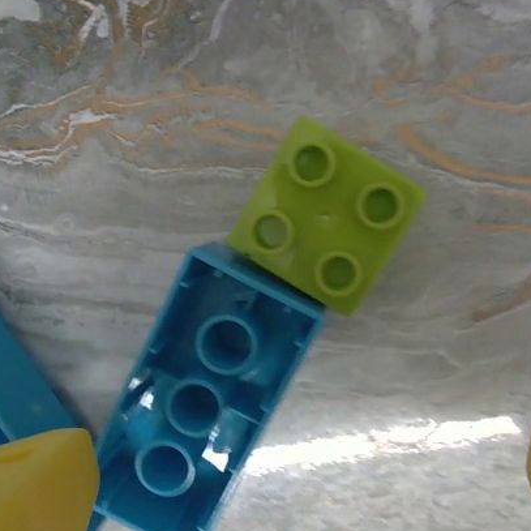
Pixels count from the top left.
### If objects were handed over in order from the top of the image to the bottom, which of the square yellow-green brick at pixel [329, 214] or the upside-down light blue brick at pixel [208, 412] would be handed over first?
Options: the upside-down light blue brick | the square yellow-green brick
the square yellow-green brick

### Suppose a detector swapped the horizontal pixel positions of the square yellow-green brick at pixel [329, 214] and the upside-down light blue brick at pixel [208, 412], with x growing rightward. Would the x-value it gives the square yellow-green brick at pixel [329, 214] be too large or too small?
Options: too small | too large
too small

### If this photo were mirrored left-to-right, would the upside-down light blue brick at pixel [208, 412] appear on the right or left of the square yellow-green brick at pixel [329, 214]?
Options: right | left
right

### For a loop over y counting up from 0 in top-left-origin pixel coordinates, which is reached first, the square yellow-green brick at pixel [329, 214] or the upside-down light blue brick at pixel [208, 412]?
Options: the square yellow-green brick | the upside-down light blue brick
the square yellow-green brick

